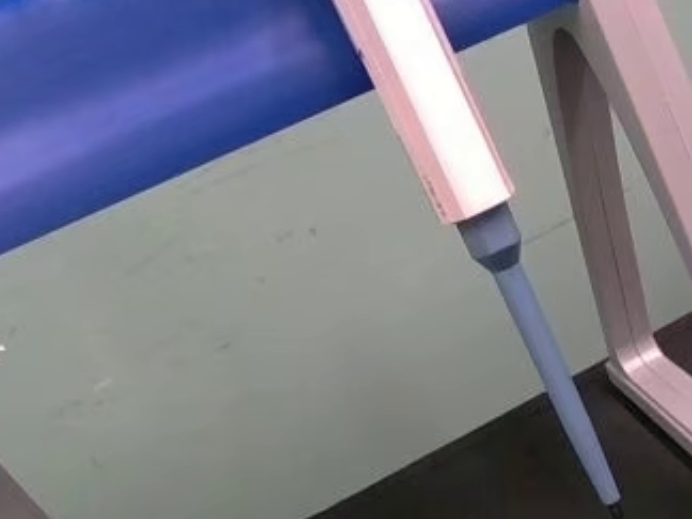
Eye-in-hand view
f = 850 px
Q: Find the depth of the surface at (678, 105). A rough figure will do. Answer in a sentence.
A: In this image, the depth of the surface at (678, 105) is roughly 10 in.
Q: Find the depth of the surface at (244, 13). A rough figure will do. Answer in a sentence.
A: In this image, the depth of the surface at (244, 13) is roughly 10 in.
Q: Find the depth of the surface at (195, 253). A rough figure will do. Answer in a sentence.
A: In this image, the depth of the surface at (195, 253) is roughly 26 in.
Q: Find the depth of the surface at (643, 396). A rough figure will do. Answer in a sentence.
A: In this image, the depth of the surface at (643, 396) is roughly 14 in.
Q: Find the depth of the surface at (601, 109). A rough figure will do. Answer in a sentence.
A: In this image, the depth of the surface at (601, 109) is roughly 12 in.
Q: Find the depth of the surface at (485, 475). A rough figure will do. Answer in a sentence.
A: In this image, the depth of the surface at (485, 475) is roughly 15 in.
